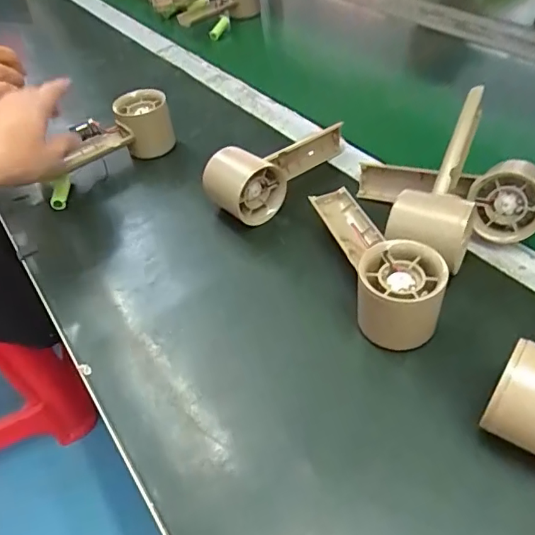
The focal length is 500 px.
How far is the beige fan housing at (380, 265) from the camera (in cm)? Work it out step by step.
Edges: (344, 187), (408, 350)
True span ≈ 13.5 cm
Apparent span = √((408 − 344)² + (350 − 187)²) = 175 px
Distance = focal length × true span / apparent span = 500 × 13.5 / 175 = 38.6 cm
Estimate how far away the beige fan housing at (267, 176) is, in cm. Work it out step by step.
Edges: (201, 180), (342, 150)
True span ≈ 13.9 cm
Apparent span = √((342 − 201)² + (180 − 150)²) = 144 px
Distance = focal length × true span / apparent span = 500 × 13.9 / 144 = 48.3 cm
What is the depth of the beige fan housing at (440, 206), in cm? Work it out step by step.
Edges: (482, 85), (428, 246)
True span ≈ 13.9 cm
Apparent span = √((482 − 428)² + (246 − 85)²) = 170 px
Distance = focal length × true span / apparent span = 500 × 13.9 / 170 = 40.9 cm
